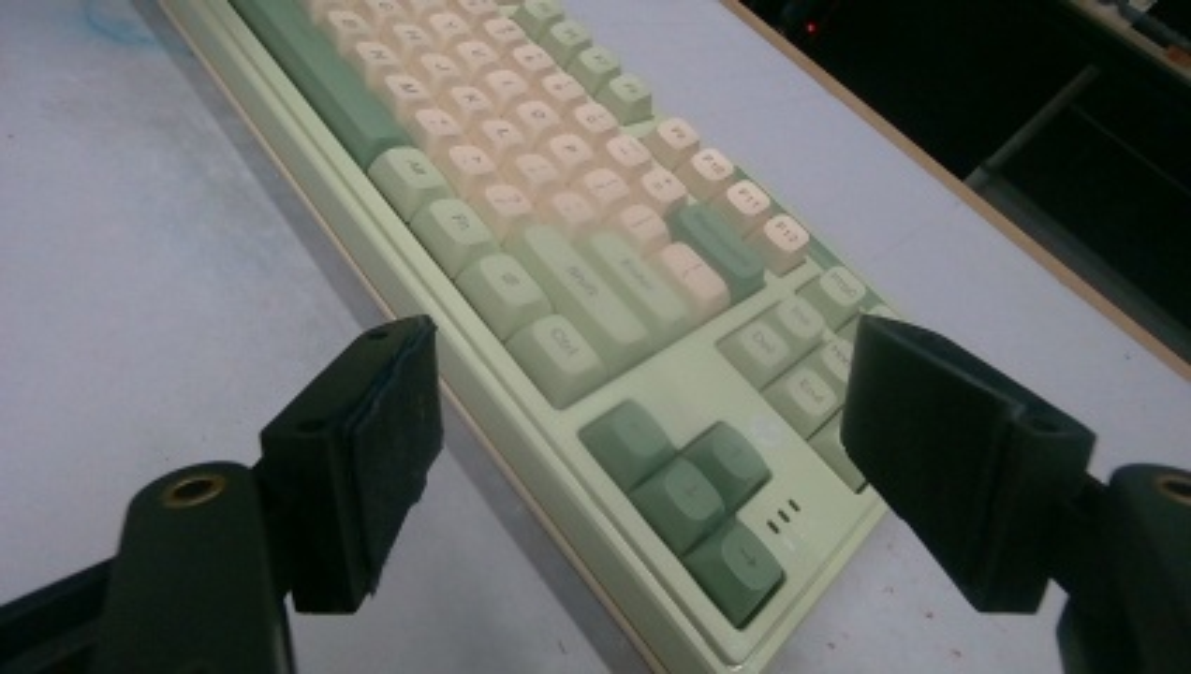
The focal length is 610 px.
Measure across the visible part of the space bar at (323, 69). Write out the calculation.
True span ~ 1.7 cm
Edge pixels: (300, 89), (339, 57)
Span in the image = sqrt((339 - 300)**2 + (89 - 57)**2) = 50 px
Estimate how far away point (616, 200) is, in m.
0.201
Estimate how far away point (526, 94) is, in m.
0.221
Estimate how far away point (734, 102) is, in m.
0.366
